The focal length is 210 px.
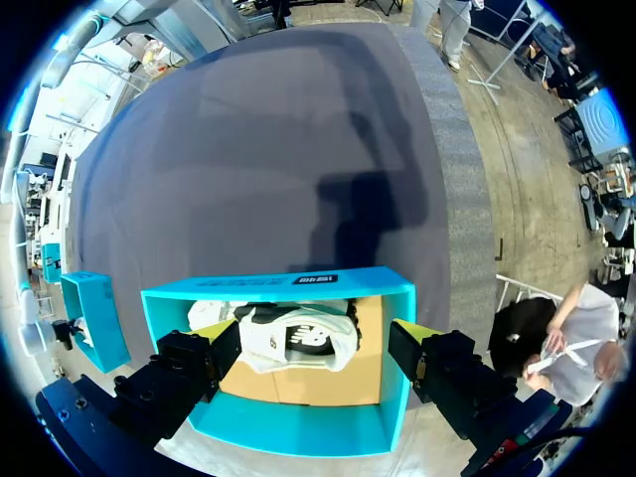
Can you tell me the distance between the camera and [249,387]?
356 mm

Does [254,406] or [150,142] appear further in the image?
[150,142]

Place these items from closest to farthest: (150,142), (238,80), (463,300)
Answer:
(463,300) < (238,80) < (150,142)

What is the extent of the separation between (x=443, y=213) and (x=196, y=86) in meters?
0.650

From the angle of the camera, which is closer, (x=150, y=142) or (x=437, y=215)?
(x=437, y=215)

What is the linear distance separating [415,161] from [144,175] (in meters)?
0.625

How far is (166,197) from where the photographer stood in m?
0.377

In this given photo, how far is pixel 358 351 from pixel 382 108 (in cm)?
44.7

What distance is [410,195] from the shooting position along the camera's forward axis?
32.3 cm

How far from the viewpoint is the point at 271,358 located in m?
0.246

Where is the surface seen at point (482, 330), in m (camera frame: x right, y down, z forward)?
(0.341, 0.179, 0.304)

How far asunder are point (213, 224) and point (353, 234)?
256 mm

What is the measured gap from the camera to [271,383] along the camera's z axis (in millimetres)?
351

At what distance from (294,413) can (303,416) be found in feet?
0.068

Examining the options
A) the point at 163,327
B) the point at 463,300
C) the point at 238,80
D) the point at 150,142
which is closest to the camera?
the point at 163,327

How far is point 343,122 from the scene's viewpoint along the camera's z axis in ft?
1.091

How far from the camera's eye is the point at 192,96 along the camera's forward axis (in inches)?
14.57

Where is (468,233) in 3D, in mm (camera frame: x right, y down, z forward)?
(279, -19, 313)

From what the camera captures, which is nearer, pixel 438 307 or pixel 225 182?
pixel 438 307

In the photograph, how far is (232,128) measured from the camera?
0.356m

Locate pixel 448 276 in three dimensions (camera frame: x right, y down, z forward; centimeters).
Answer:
(23.3, 5.9, 31.6)

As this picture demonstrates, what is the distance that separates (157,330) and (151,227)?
0.263 metres

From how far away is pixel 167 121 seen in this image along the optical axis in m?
0.379
